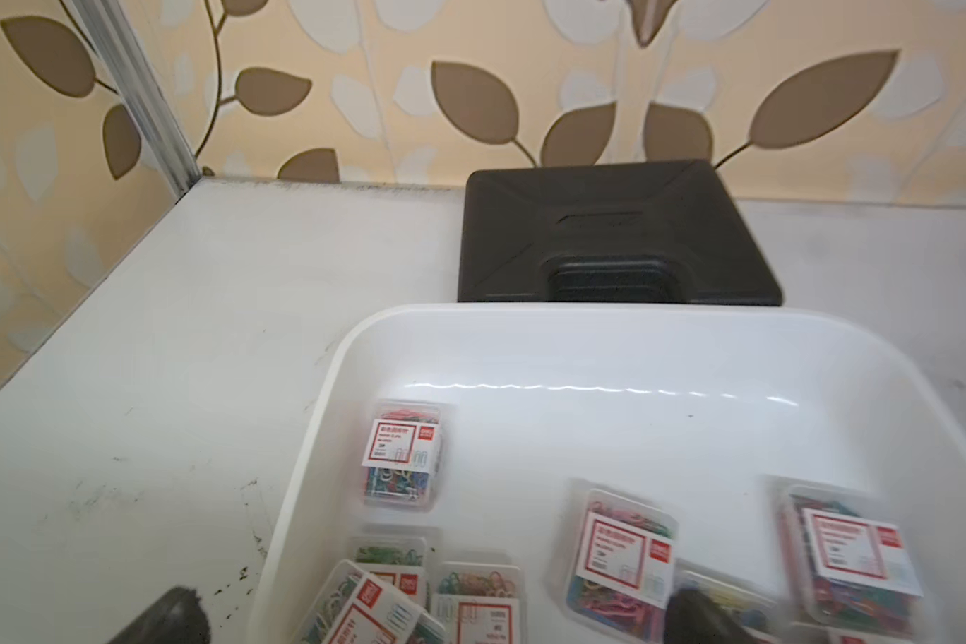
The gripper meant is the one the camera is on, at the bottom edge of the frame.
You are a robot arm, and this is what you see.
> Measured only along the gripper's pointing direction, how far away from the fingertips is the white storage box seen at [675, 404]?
approximately 22.4 cm
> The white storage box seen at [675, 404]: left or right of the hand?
right
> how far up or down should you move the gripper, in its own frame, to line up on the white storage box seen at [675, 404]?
10.0 cm down
